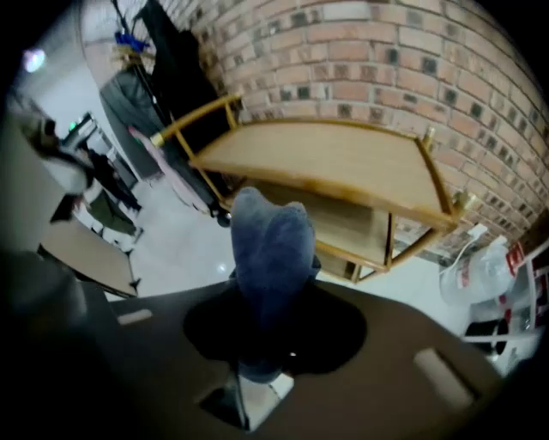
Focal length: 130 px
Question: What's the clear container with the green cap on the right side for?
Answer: The cap on the clear container is red, not green, and I can't tell what it's for.

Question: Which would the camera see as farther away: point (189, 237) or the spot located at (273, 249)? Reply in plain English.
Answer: That would be point (189, 237).

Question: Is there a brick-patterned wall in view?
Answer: Yes, there's one behind the wooden cart.

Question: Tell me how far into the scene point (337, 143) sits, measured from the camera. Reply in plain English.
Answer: I'd estimate 9.8 inches.

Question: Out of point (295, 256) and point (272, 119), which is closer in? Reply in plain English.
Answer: Point (295, 256) is the nearer one.

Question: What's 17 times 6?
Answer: It's 102.

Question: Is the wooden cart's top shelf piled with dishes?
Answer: No, the top shelf is empty.

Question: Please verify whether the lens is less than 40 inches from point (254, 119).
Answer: yes

